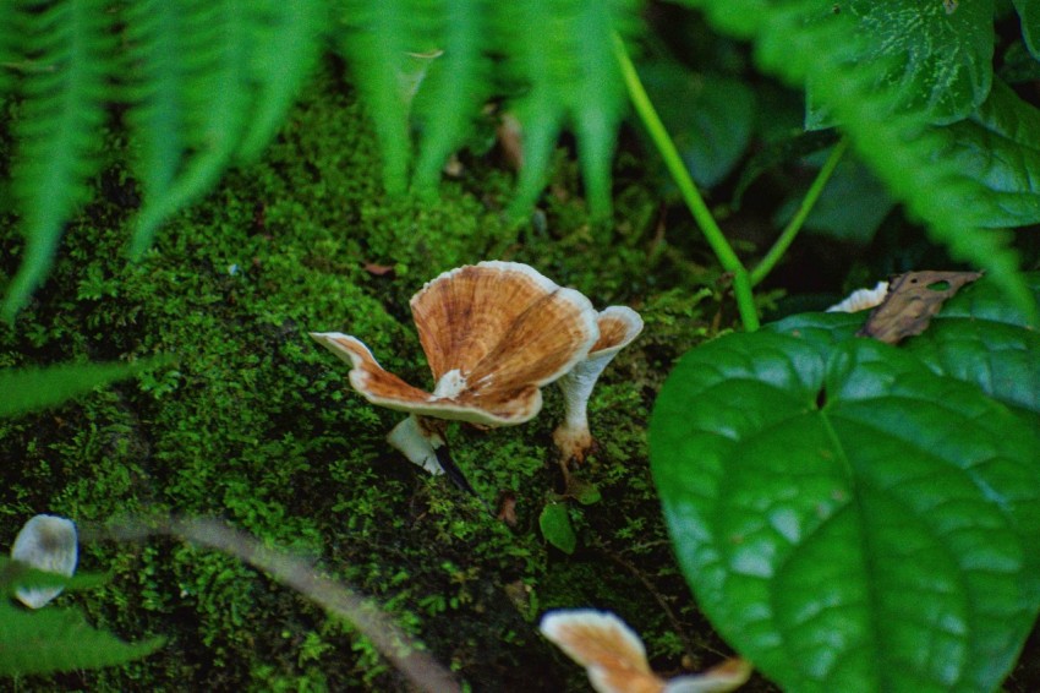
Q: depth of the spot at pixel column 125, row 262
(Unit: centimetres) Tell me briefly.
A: Somewhere near 29.5 cm.
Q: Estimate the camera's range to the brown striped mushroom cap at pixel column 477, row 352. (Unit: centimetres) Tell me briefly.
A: Roughly 26.7 cm from the viewpoint.
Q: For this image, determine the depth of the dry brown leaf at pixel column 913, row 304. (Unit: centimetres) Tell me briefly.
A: 25.7 cm or so.
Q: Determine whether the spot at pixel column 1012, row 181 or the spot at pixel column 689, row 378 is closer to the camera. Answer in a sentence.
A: The closer one is the spot at pixel column 689, row 378.
